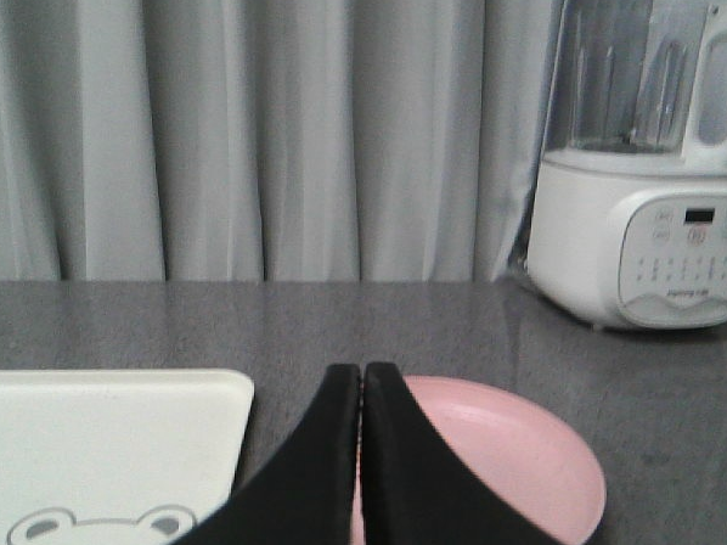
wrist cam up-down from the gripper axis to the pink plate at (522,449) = down 20.4 cm
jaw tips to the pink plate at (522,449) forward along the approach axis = 24.1 cm
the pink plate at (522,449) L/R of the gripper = right
